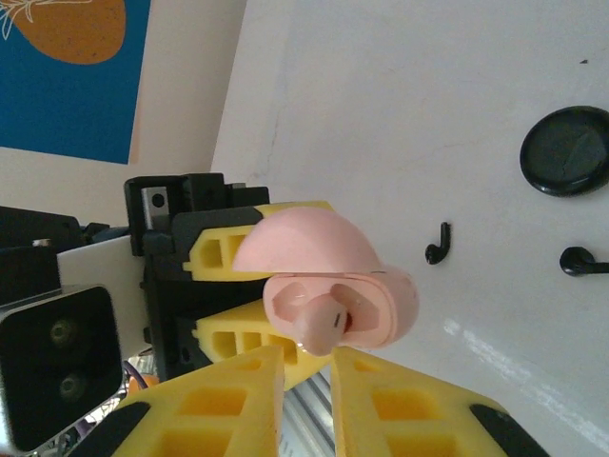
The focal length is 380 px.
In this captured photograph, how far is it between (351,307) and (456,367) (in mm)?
203

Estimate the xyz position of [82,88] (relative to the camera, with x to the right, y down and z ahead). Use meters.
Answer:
(-0.347, -0.221, 0.583)

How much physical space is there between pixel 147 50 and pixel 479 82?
21.60 inches

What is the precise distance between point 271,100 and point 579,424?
45.6 cm

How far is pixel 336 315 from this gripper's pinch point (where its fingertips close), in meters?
0.014

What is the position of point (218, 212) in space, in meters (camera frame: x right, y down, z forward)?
(-0.030, -0.006, 0.134)

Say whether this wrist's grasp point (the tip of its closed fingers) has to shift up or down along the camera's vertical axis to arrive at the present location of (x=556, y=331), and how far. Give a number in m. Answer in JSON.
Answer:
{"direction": "down", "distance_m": 0.026}

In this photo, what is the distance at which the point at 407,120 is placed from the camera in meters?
0.312

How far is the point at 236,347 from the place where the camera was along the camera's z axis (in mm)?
143

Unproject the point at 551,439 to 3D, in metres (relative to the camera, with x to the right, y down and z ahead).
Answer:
(0.143, 0.121, 0.213)

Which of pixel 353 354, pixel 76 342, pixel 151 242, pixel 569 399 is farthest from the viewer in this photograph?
pixel 569 399

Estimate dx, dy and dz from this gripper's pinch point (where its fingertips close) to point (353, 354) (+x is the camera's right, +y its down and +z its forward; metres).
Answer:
(0.010, -0.006, -0.011)

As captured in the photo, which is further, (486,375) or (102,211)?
(102,211)

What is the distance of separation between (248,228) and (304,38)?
15.38 inches

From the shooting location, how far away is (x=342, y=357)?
81 millimetres

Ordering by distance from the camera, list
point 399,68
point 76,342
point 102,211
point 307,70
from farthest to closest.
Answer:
1. point 102,211
2. point 307,70
3. point 399,68
4. point 76,342

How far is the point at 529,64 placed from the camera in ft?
0.769

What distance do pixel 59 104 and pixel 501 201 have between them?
63.3cm

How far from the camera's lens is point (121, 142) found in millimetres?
642

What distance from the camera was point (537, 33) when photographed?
232 mm

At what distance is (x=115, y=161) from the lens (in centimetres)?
64.9

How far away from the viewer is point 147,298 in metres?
0.158

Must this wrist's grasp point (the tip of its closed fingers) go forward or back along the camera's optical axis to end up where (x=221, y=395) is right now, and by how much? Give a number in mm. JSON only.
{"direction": "back", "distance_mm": 23}

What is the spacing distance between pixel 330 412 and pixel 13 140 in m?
0.597

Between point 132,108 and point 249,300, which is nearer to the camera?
point 249,300

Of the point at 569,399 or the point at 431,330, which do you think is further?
the point at 431,330

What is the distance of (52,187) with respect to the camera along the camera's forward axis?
61.4cm
